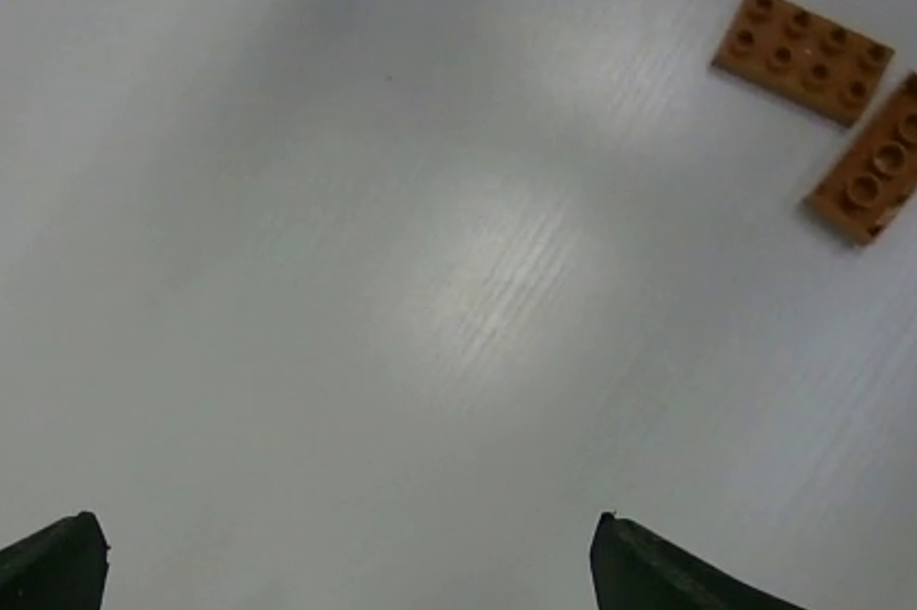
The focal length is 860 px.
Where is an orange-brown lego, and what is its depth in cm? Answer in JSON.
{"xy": [789, 51], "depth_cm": 33.7}
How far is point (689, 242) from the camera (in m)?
0.349
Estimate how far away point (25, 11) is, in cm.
37.5
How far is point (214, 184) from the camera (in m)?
0.366
